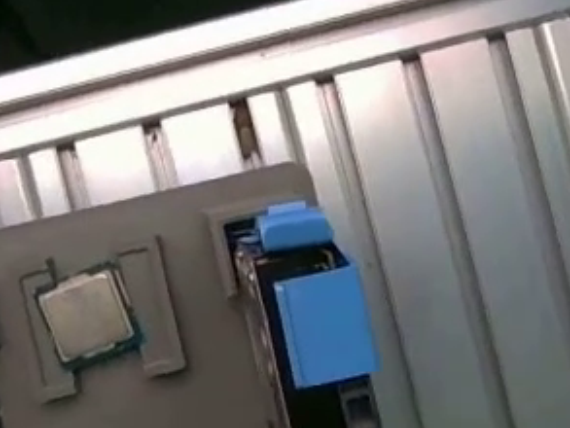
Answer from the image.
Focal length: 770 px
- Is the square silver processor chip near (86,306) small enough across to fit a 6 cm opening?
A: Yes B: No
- A: Yes
